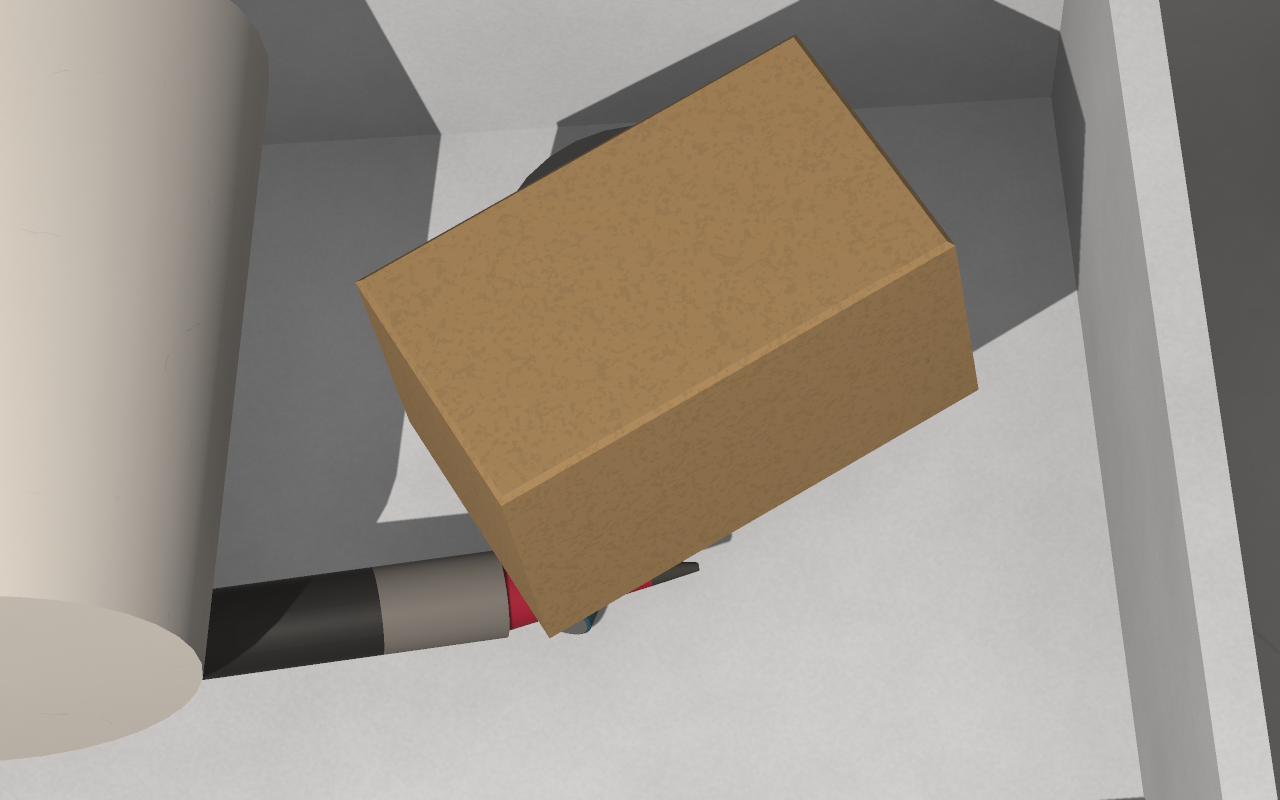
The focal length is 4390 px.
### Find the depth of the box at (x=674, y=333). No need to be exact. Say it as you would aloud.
twenty-four inches

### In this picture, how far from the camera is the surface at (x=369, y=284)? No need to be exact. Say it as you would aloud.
twenty-four inches

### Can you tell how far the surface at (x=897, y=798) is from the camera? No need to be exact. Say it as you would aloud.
twenty-six inches

